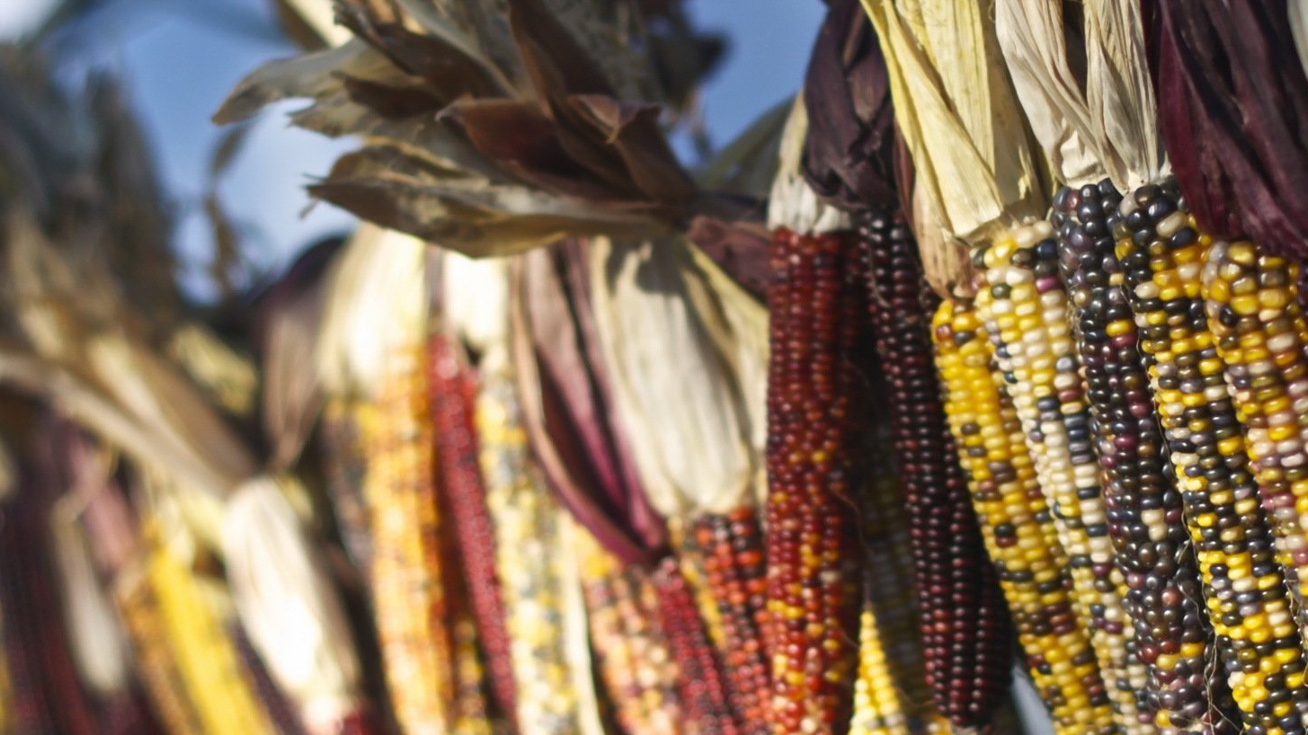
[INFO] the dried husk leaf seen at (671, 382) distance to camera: 414 mm.
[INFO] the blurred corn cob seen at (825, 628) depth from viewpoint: 375 mm.
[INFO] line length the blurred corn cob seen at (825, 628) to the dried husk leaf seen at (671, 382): 81 mm.
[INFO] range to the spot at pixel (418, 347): 497 mm.
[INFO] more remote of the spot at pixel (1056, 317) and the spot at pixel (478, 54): The spot at pixel (478, 54).
